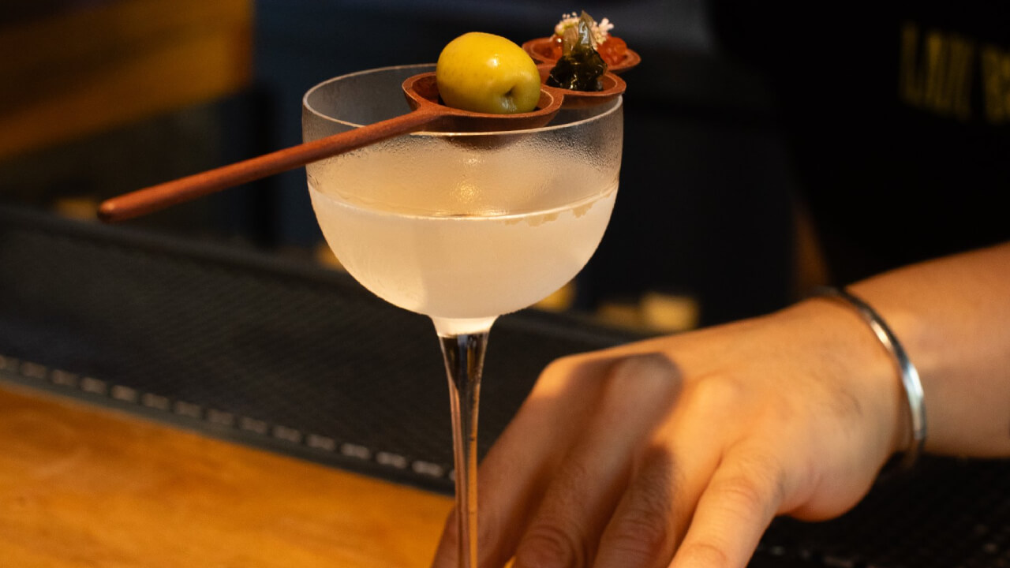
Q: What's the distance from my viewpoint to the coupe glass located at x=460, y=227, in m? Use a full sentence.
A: From the viewpoint of this photo, the coupe glass located at x=460, y=227 is 0.432 m away.
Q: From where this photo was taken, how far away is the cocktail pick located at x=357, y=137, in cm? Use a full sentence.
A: The z-distance from the camera to the cocktail pick located at x=357, y=137 is 39.8 cm.
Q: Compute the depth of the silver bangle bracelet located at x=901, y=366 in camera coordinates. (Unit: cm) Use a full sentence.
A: From the viewpoint of this photo, the silver bangle bracelet located at x=901, y=366 is 55.9 cm away.
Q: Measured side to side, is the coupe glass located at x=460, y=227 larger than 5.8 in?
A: No
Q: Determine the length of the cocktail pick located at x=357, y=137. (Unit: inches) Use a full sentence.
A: Measured end to end, the cocktail pick located at x=357, y=137 is approximately 5.3 in.
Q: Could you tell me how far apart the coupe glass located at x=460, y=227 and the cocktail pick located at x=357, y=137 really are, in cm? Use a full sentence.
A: Measured point to point, the coupe glass located at x=460, y=227 and the cocktail pick located at x=357, y=137 are 4.7 cm apart.
